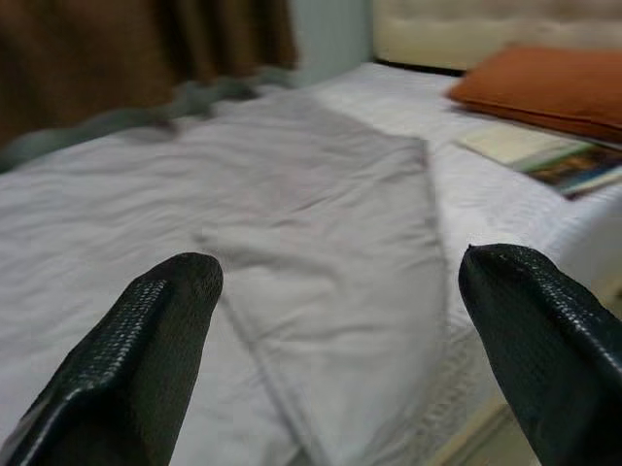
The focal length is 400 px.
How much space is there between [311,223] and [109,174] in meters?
0.558

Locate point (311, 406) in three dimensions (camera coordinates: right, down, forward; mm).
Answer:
(-3, 165, 370)

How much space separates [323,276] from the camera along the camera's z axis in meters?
0.458

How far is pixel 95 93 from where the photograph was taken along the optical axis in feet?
3.135

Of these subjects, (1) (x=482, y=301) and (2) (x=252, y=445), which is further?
(2) (x=252, y=445)

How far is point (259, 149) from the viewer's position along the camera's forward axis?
35.72 inches

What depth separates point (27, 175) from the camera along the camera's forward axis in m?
0.887

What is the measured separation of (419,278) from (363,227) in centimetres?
12.2

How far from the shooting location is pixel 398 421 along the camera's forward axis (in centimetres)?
37.9

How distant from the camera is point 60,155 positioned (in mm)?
957

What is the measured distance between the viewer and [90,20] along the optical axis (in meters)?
0.860

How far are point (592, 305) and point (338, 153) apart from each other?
31.42 inches

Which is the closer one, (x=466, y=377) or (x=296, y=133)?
(x=466, y=377)

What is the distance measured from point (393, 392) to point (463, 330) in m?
0.158

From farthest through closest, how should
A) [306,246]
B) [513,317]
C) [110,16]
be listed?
[110,16] → [306,246] → [513,317]

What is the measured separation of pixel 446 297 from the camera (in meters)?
0.478

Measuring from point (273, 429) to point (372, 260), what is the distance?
215 millimetres

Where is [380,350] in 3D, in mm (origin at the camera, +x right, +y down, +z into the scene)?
(67, 121, 401)

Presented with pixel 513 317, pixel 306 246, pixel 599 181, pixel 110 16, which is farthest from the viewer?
pixel 110 16

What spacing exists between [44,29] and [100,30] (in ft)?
0.388

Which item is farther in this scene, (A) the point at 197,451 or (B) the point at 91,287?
(B) the point at 91,287

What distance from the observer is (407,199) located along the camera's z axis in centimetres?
60.2

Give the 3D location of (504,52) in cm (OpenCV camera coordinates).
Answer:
(46.1, -43.7, 94.6)
